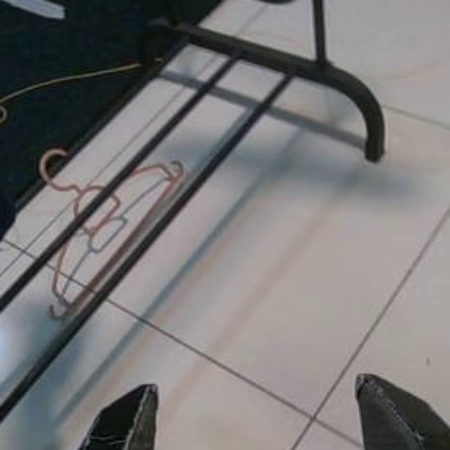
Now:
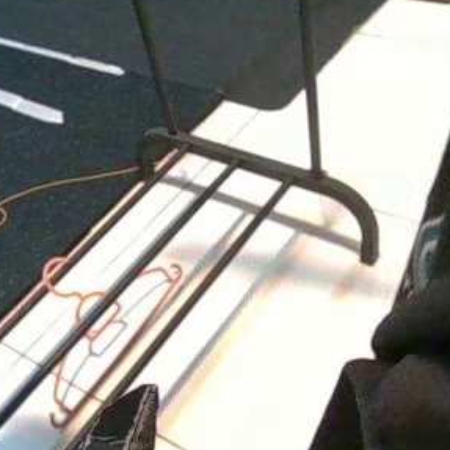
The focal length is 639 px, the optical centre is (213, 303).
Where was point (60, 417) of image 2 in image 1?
[59, 310]
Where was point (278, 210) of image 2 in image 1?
[280, 106]
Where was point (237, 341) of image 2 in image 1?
[235, 236]
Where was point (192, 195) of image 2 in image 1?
[193, 91]
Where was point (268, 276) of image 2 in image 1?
[270, 174]
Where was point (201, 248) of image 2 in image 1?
[202, 144]
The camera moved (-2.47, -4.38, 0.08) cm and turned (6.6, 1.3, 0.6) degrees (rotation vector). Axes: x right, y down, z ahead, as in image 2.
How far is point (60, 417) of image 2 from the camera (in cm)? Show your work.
In image 1: (59, 310)
Lens distortion: small
Corrected for the turn = (59, 310) rotated by (-6.6, -1.3, -0.6) degrees = (43, 386)
Parallax in y = 386 - 417 = -31 px
Pixels from centre = 386 - 303 = 83 px
Depth = (focal length * move down - pixels from centre * move ahead) / parallax = (639 * (-4.38) - 83 * 0.08) / (-31) = (-2798.82 - 6.64) / (-31) = -2805.46 / (-31) = 90.5 cm
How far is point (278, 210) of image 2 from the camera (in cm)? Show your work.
In image 1: (280, 106)
Lens distortion: small
Corrected for the turn = (280, 106) rotated by (-6.6, -1.3, -0.6) degrees = (262, 184)
Parallax in y = 184 - 210 = -26 px
Pixels from centre = 184 - 303 = -119 px
Depth = (focal length * move down - pixels from centre * move ahead) / parallax = (639 * (-4.38) - (-119) * 0.08) / (-26) = (-2798.82 - (-9.52)) / (-26) = -2789.3 / (-26) = 107.3 cm
